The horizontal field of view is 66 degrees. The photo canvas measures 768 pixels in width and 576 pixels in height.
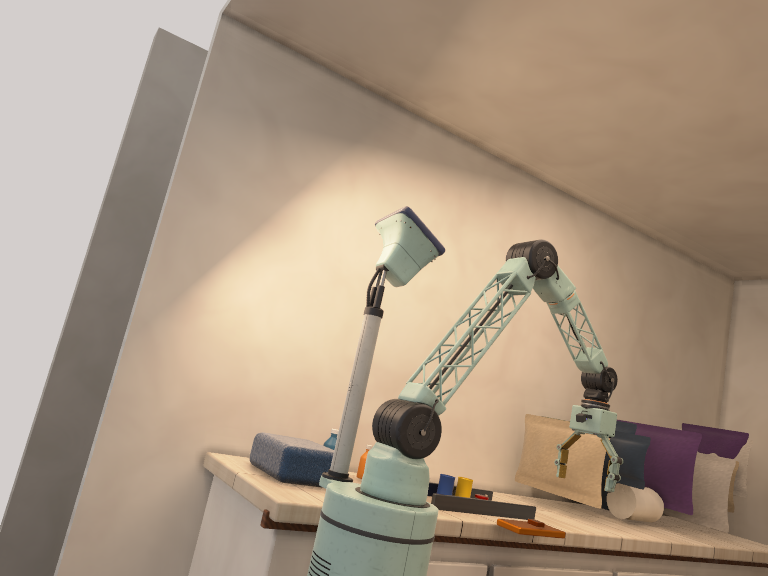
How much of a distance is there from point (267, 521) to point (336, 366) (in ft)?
3.42

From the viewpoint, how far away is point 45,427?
2.99 meters

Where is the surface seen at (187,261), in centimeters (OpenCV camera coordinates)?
(-79.6, -10.7, 241.7)

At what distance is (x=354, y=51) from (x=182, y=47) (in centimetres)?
136.7

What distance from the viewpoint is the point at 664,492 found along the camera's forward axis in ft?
10.48

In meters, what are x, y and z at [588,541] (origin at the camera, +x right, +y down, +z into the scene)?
(0.836, 1.036, 2.438)

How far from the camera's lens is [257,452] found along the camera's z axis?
88.72 inches

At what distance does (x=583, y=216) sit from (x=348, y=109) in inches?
66.60

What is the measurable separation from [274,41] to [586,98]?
139.6cm

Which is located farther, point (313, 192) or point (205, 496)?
point (313, 192)

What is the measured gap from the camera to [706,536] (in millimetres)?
3272

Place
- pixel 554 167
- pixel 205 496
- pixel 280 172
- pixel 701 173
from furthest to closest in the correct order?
pixel 554 167
pixel 701 173
pixel 280 172
pixel 205 496

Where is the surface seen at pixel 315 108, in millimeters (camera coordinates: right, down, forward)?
(-316, -828, 2752)

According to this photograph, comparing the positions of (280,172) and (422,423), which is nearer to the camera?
(422,423)

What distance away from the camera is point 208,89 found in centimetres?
249.4

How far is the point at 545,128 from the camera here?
2.91 m

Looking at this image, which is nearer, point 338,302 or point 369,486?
point 369,486

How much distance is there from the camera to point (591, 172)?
3.28 meters

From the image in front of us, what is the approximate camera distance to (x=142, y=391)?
2.31 metres

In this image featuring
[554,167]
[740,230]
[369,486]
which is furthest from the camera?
[740,230]

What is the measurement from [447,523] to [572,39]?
1.82 metres

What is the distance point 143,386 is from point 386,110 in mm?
1705

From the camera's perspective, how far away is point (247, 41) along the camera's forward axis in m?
2.59
